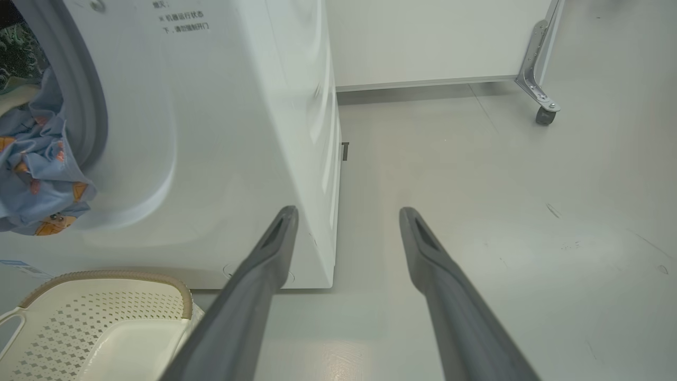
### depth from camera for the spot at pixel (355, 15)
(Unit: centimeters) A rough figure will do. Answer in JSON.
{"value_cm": 68}

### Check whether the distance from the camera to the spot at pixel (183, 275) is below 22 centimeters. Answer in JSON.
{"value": false}

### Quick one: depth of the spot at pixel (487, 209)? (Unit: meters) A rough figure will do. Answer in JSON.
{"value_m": 0.56}

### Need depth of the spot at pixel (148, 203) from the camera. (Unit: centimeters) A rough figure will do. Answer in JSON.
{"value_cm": 30}

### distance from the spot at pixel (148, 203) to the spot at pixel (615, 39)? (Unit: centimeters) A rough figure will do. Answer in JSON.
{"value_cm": 185}

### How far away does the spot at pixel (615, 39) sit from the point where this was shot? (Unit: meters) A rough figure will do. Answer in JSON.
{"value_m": 1.10}

